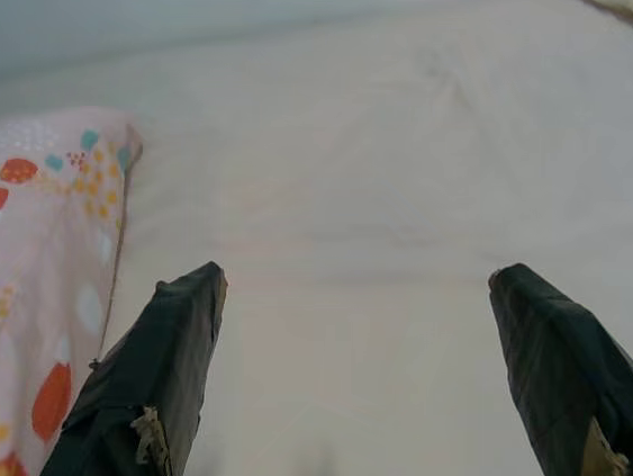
Q: Depth of the spot at (189, 433) from the viewer, in mm?
A: Around 81 millimetres
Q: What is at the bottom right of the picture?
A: It is a gripper finger wrapped in dark, worn tape.
Q: Work out whether the spot at (367, 187) or the spot at (33, 277) is the more distant one.
A: The spot at (367, 187)
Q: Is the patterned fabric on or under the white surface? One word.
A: On
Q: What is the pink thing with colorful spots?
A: It is a piece of patterned fabric, possibly a pillow or blanket.
